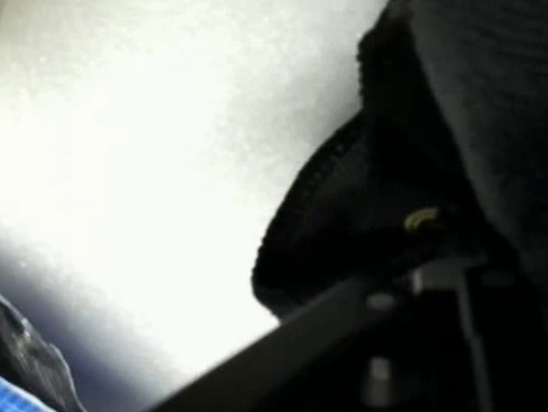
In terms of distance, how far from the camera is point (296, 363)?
0.107 meters

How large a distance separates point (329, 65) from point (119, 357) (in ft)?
0.405

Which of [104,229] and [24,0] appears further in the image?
[104,229]

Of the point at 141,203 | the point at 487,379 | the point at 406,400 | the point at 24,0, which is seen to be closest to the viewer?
the point at 487,379

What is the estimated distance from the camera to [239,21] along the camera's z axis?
0.200 metres

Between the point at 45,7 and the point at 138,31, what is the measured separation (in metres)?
0.023

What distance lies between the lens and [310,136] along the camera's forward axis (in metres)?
0.217

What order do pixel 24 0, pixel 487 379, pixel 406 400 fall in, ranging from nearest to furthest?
pixel 487 379 < pixel 406 400 < pixel 24 0

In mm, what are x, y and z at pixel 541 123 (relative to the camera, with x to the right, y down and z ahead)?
(46, -14, 134)

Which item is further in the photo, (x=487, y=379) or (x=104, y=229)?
(x=104, y=229)

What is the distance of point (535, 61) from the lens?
0.432ft

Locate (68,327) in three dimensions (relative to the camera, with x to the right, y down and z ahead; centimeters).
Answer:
(-6.3, 3.7, 26.4)

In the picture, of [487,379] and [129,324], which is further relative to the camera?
[129,324]

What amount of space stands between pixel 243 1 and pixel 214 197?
60mm

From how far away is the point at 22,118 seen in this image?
222mm

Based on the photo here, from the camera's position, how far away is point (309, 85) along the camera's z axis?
20.8cm

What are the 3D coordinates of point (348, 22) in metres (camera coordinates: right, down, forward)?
(0.019, -0.045, 0.197)

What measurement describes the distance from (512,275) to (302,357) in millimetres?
40

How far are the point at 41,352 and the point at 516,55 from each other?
17.7cm

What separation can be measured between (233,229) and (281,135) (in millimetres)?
35

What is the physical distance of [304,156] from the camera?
0.221 metres

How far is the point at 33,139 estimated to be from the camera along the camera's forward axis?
0.739 ft

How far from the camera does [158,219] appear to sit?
0.239 meters
